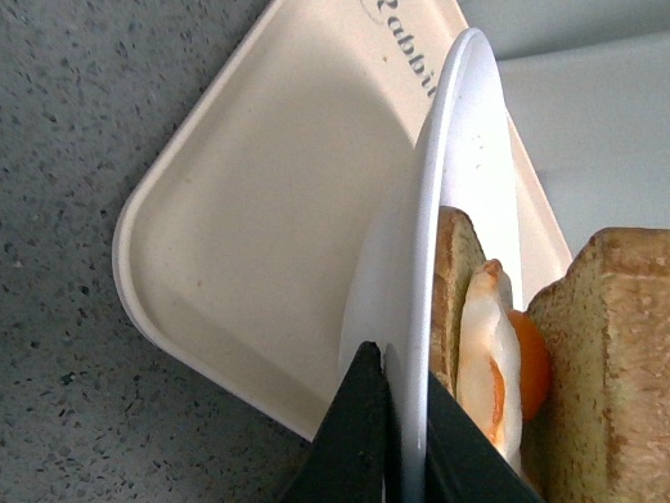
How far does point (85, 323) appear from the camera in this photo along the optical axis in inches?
5.49

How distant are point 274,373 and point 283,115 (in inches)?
4.03

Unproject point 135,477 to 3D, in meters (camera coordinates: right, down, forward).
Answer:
(-0.059, 0.067, 0.149)

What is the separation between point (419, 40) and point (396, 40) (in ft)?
0.08

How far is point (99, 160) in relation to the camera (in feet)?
0.49

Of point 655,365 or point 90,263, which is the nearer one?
point 655,365

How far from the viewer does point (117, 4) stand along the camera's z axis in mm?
159

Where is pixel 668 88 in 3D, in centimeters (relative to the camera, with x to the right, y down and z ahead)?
(19.6, -9.6, 30.4)

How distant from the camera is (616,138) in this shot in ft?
1.14

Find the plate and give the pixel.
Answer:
(461,134)

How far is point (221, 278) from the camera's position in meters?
0.17

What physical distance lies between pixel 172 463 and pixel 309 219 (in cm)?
10.6

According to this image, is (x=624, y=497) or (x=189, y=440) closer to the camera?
(x=624, y=497)

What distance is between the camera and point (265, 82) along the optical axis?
0.657ft

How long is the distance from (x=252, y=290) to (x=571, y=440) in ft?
0.37

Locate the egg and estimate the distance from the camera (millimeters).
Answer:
[497, 363], 128 millimeters

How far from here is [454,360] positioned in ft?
0.42

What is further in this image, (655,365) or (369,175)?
(369,175)

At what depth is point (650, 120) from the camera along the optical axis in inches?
12.82
